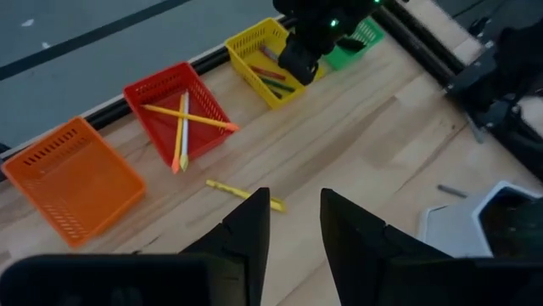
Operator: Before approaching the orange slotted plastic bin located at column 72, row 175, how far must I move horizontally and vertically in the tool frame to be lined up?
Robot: Left: 31.5 centimetres; down: 11.3 centimetres
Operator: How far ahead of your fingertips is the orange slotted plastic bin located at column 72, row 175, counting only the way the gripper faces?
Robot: About 27.8 centimetres
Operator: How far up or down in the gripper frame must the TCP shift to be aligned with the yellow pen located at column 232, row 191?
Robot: Down: 14.9 centimetres
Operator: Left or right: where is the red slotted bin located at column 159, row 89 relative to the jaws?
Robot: Left
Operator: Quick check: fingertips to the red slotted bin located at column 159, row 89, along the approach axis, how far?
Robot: About 36.7 centimetres
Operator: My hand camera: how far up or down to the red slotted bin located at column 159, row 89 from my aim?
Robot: Up: 0.3 centimetres
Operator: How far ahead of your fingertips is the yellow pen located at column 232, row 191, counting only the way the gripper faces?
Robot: About 29.6 centimetres
